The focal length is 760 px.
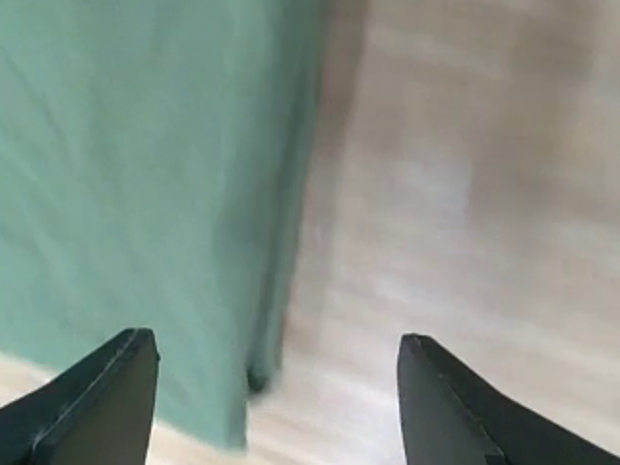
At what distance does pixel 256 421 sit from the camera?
230mm

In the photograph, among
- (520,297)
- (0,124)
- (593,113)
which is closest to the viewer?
(593,113)

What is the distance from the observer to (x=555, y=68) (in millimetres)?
154

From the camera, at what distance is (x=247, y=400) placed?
0.227 metres

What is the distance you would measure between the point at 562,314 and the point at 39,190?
5.72 inches

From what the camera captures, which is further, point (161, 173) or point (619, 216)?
point (161, 173)

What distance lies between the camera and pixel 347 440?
0.221m

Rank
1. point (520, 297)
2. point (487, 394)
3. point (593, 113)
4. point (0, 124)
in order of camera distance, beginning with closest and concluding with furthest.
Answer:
point (487, 394) < point (593, 113) < point (520, 297) < point (0, 124)

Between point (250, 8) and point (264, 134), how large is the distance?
0.097 feet

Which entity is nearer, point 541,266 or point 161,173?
point 541,266

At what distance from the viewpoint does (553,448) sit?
0.087 meters

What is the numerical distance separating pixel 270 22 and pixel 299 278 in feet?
0.218

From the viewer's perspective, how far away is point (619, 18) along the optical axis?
0.479 ft

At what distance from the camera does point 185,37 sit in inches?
7.01

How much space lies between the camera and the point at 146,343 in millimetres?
134

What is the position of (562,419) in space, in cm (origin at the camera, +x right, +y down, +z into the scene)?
(6.4, 4.8, 19.3)

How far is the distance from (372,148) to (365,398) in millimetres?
75

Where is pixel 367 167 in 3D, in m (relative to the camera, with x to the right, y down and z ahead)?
(0.013, -0.015, 0.178)

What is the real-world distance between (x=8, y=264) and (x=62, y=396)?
14.7cm

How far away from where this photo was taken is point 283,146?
182 mm

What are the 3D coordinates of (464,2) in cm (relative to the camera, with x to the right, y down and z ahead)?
(3.1, -4.6, 15.4)

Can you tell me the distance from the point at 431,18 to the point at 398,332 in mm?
80
